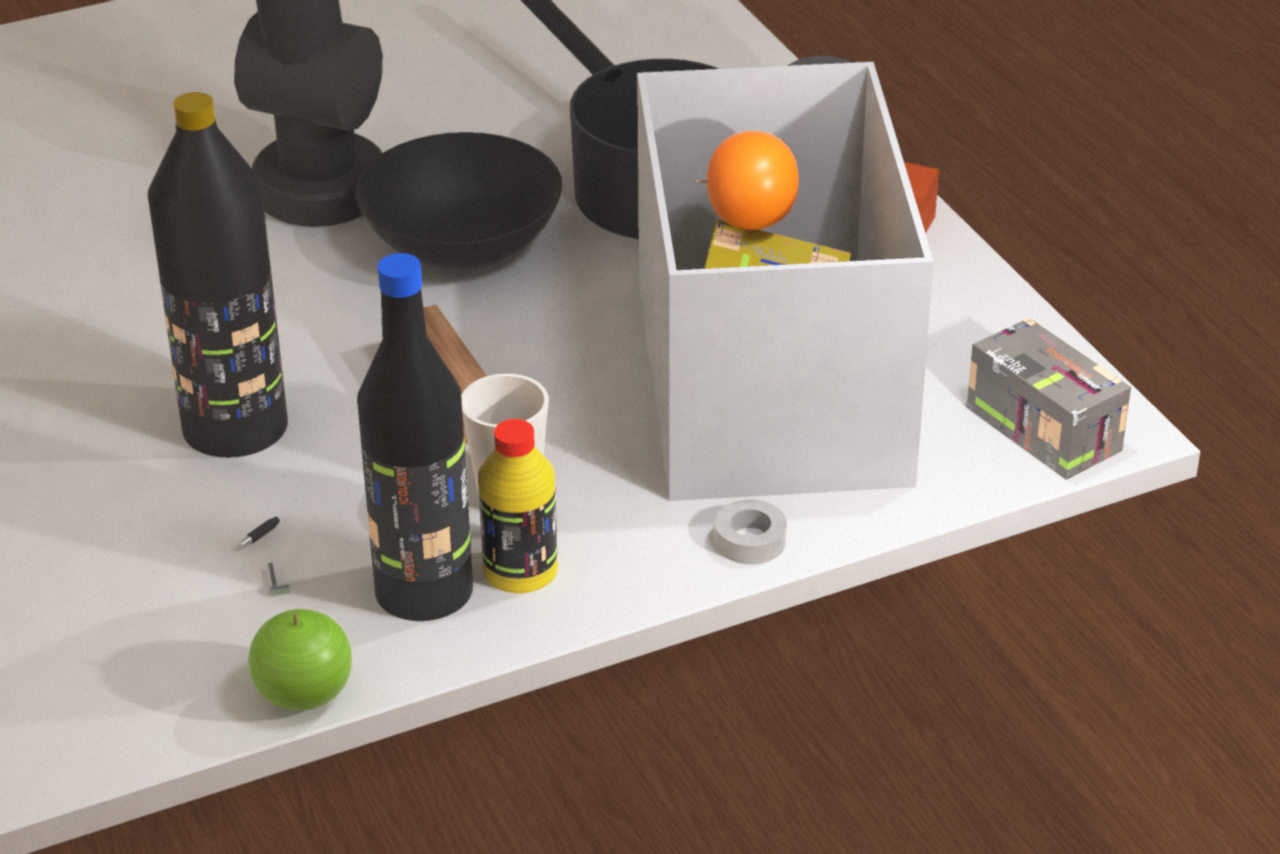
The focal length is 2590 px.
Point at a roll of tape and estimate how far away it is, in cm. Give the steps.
Position in the image: (746, 544)
Opposite edges: (714, 532), (786, 532)
Size in the image = 786 − 714 = 72 px
Physical size ≈ 5.6 cm
Depth = focal length × physical size / size in the image = 2590 × 5.6 / 72 = 201.4 cm
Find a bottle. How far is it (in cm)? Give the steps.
Position in the image: (517, 511)
Opposite edges: (479, 507), (555, 504)
Size in the image = √((555 − 479)² + (507 − 504)²) = 76 px
Physical size ≈ 5.7 cm
Depth = focal length × physical size / size in the image = 2590 × 5.7 / 76 = 194.2 cm
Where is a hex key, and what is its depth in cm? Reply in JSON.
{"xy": [275, 582], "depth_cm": 199.3}
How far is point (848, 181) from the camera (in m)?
2.255
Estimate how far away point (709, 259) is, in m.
2.138
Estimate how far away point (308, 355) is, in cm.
223.6
